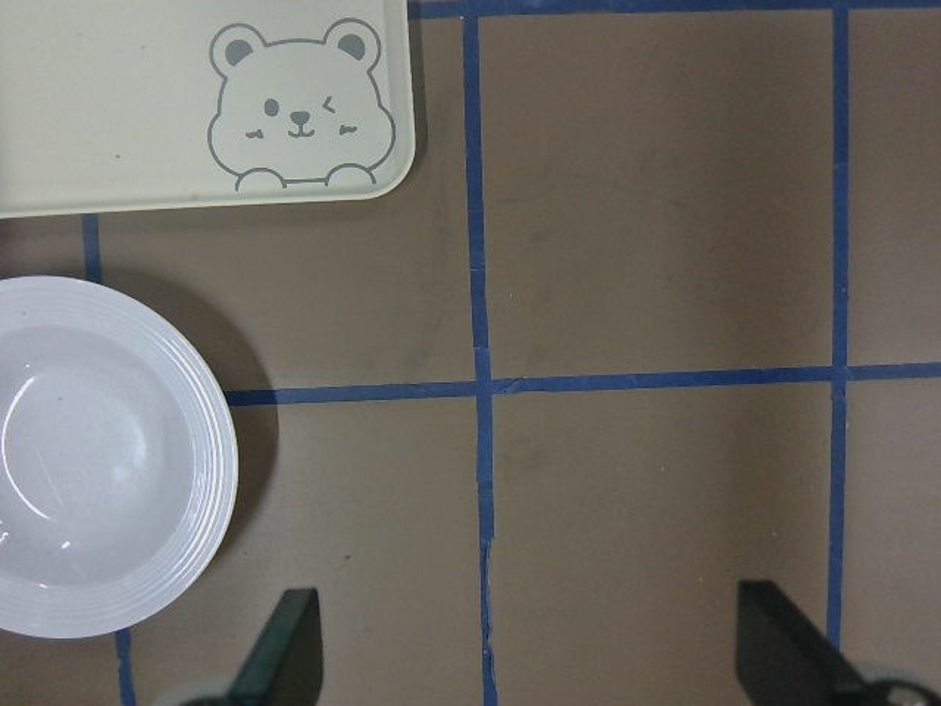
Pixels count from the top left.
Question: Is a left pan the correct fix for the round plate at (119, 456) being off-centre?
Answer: yes

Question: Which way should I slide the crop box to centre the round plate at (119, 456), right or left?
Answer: left

